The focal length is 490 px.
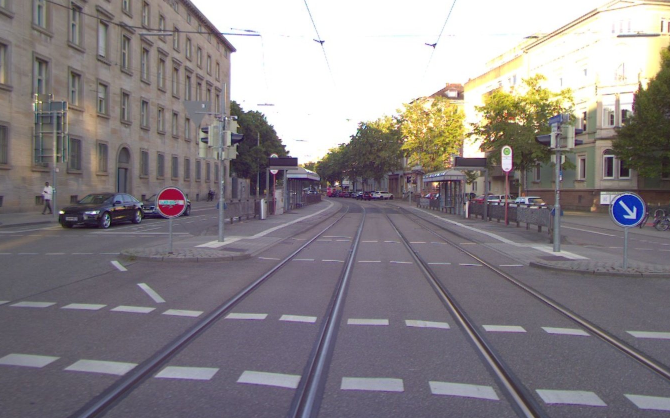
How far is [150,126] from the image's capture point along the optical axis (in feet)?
142

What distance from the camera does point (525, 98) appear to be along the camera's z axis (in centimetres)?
4425

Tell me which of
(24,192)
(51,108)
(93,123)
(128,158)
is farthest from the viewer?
(128,158)

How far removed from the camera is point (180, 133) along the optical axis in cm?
5013

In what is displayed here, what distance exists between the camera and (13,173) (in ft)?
86.9

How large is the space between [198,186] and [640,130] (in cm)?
4276

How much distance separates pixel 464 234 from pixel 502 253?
15.9 feet

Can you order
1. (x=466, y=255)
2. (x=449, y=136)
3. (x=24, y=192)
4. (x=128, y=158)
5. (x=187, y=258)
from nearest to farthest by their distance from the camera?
(x=187, y=258)
(x=466, y=255)
(x=24, y=192)
(x=128, y=158)
(x=449, y=136)

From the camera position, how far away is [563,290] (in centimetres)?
778

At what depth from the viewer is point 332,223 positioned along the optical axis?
874 inches

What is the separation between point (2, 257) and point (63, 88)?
24.3 meters

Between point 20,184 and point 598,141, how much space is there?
134 ft

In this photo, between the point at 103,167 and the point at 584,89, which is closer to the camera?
the point at 103,167

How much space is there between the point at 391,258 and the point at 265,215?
1434 centimetres

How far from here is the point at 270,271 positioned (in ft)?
29.8

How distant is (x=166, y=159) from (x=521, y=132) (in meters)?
32.9

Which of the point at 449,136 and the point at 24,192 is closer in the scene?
the point at 24,192

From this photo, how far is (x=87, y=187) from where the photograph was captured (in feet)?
111

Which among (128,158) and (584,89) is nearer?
(128,158)

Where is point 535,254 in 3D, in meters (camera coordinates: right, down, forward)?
(4.78, 1.04, 11.93)

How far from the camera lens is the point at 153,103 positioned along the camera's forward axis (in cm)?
4389

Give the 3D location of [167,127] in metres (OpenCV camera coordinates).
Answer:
(-16.24, -7.57, 46.88)

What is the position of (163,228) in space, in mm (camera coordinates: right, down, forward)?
(-6415, 713, 18208)
